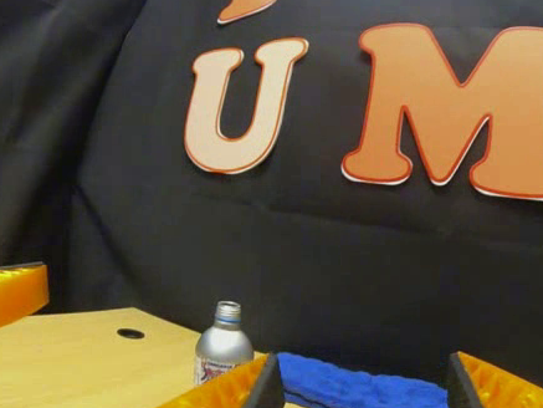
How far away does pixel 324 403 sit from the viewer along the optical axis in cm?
53.6

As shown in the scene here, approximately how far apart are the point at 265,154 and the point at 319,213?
194mm

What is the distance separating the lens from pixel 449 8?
63.8cm

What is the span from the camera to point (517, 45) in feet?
1.768

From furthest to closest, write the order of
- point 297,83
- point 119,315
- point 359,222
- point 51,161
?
point 51,161 > point 119,315 > point 297,83 > point 359,222

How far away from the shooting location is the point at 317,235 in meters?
0.738

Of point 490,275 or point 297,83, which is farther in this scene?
point 297,83

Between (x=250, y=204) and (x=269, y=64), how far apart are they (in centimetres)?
37.5

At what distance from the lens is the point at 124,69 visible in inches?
49.59

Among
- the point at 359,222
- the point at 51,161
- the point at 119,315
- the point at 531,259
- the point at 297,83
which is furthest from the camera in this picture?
the point at 51,161

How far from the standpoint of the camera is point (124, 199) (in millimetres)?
1099

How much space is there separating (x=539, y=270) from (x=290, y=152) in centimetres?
53.3

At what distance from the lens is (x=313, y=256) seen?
2.426 feet

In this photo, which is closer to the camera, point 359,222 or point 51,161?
point 359,222

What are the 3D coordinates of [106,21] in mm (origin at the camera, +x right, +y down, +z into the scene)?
(-617, -687, 1165)

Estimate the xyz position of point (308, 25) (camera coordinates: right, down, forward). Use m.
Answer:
(0.069, -0.471, 0.841)

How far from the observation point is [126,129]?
1164 mm

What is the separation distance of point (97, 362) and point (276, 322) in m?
0.369

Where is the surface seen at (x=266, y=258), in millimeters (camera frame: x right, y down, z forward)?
(-12, 123, 797)

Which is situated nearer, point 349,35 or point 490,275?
point 490,275

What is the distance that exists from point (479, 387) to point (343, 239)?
607 millimetres

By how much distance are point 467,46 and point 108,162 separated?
1051 millimetres

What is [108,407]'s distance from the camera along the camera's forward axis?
46.8 cm
